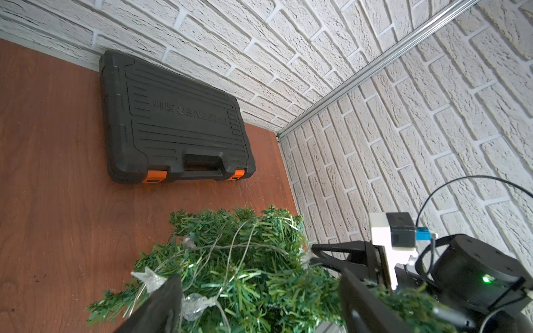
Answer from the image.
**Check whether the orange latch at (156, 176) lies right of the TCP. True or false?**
false

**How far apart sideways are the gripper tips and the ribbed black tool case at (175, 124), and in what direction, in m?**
left by 0.204

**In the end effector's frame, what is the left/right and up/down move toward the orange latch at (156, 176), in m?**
left by 0.217, then down by 0.093

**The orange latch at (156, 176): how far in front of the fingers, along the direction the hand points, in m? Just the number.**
0.276

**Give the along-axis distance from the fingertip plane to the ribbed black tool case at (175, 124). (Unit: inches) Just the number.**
14.8

